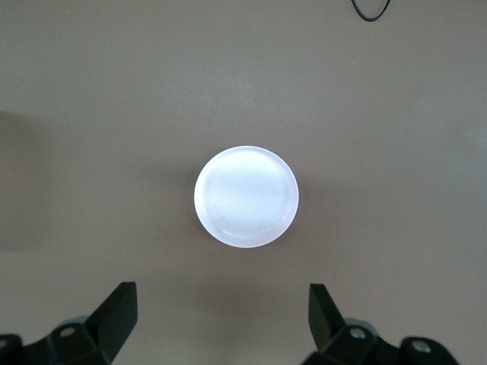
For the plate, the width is 18 centimetres.
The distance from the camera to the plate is 53 centimetres.
